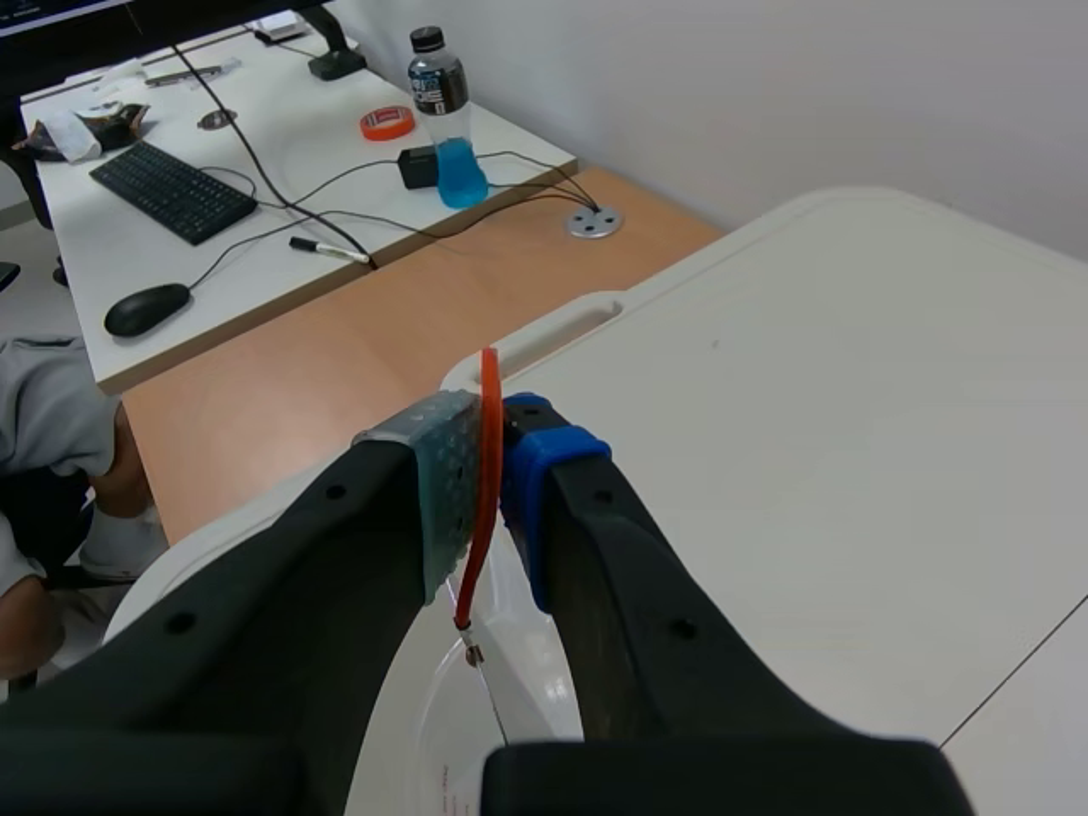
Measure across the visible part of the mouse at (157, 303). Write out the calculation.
Actual size ≈ 10.7 cm
Edges: (107, 329), (189, 288)
Size in pixels = √((189 − 107)² + (329 − 288)²) = 92 px
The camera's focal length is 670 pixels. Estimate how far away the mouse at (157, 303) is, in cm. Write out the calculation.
Distance = focal length × actual size / size in pixels = 670 × 10.7 / 92 = 77.9 cm
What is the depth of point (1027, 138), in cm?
50.3
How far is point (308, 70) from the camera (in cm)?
139.7
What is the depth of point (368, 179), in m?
1.022
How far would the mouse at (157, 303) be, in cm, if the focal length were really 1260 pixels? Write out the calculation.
Distance = focal length × actual size / size in pixels = 1260 × 10.7 / 92 = 146.5 cm
